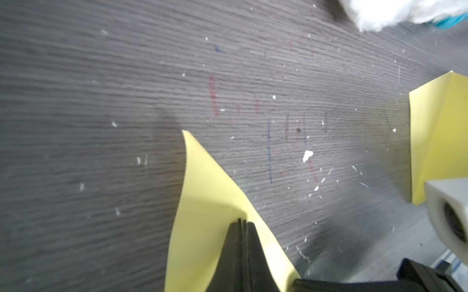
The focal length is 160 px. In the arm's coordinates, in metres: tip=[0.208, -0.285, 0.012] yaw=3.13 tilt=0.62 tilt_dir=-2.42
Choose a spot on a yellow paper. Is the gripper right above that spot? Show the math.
Yellow paper: at (213, 203)
Spot straight below the gripper: (235, 232)
Error right in the picture ≈ -0.014 m
Error up in the picture ≈ 0.021 m
Picture right, in the arm's axes = (cos(yaw), sin(yaw)) = (cos(3.13), sin(3.13)) = (-1.000, 0.012)
Picture up, in the arm's axes = (-sin(yaw), cos(yaw)) = (-0.012, -1.000)
Move = error right × picture right + error up × picture up = -0.014 × (-1.000, 0.012) + 0.021 × (-0.012, -1.000) = (0.014, -0.021) m
Goal = tip + move = (0.208, -0.285) + (0.014, -0.021) = (0.222, -0.306) m
Distance to move = √(0.014² + (-0.021)²) = 0.025 m
Lined up (within 0.02 m)? 0.025 ≥ 0.02, so no
